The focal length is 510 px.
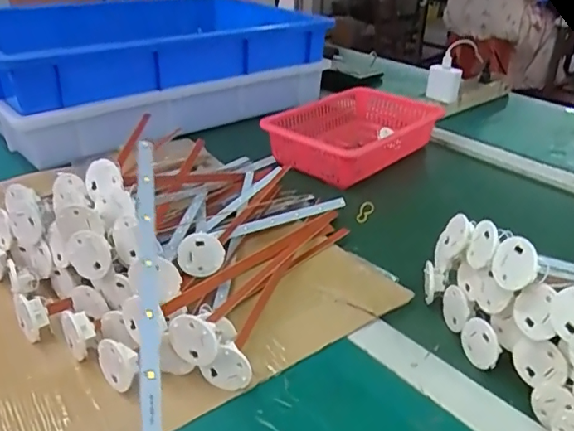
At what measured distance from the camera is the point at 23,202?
1.492 ft

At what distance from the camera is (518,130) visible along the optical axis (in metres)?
0.905

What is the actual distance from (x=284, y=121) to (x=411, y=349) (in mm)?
434

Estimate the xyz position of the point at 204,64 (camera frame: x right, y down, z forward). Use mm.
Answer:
(-136, -250, 848)

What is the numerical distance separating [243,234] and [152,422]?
1.000 ft

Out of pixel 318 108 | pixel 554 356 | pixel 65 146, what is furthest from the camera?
pixel 318 108

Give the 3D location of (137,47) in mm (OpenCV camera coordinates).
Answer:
(-210, -236, 722)

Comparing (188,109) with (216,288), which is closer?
(216,288)

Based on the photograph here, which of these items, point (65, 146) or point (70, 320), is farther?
point (65, 146)

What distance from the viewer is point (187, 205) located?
0.525 metres

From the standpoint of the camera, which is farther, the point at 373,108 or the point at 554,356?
the point at 373,108

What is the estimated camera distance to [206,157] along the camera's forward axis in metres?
0.726

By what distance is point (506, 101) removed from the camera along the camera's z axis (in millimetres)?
1086

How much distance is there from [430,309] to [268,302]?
153 mm

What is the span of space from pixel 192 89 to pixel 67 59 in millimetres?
181

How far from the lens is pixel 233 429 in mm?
350

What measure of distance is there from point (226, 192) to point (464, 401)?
0.347 metres

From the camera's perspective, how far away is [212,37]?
81.6 cm

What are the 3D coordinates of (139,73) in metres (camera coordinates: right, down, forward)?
(-0.224, -0.216, 0.781)

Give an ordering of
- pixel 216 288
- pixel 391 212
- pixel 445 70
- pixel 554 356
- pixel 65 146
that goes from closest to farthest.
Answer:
pixel 554 356
pixel 216 288
pixel 391 212
pixel 65 146
pixel 445 70

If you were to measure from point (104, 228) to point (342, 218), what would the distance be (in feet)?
0.944

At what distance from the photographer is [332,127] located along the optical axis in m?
0.842

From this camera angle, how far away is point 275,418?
361 millimetres
